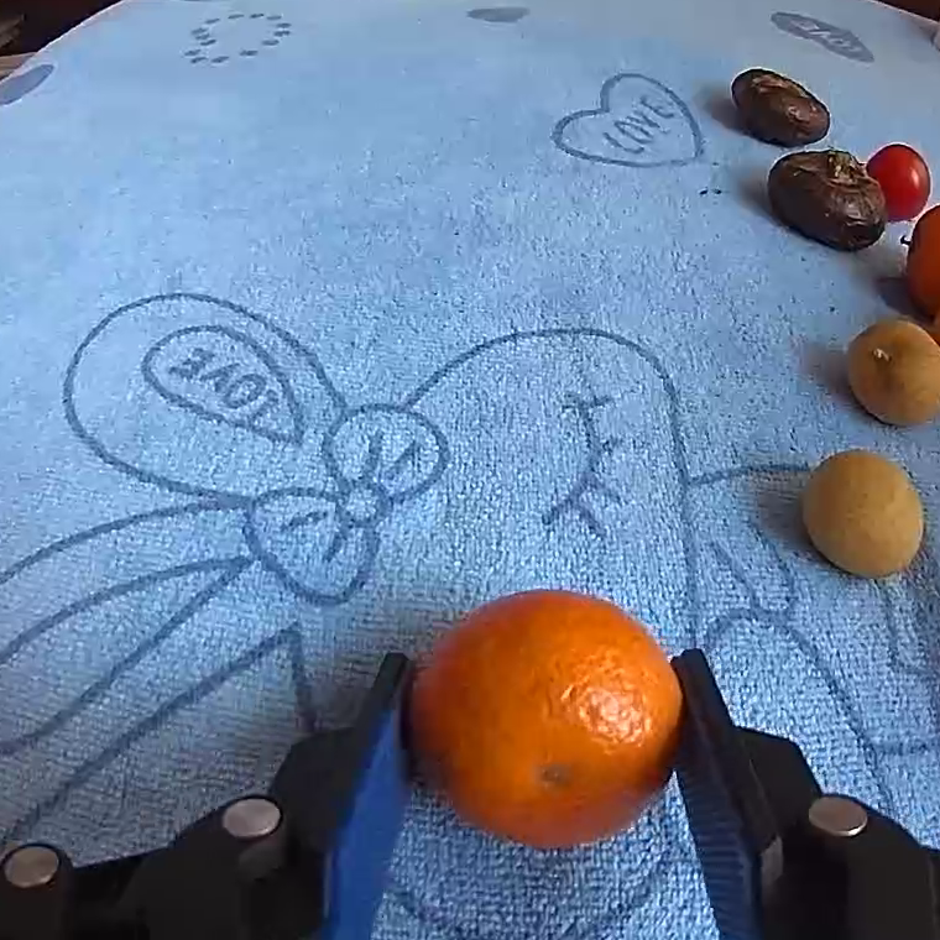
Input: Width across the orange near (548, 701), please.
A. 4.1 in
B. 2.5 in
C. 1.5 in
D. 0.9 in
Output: C
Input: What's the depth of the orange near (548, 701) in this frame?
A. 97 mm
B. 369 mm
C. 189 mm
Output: A
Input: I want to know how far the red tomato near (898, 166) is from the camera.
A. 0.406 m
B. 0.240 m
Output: B
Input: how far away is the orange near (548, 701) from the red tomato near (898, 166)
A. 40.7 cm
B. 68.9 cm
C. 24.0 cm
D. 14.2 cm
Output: C
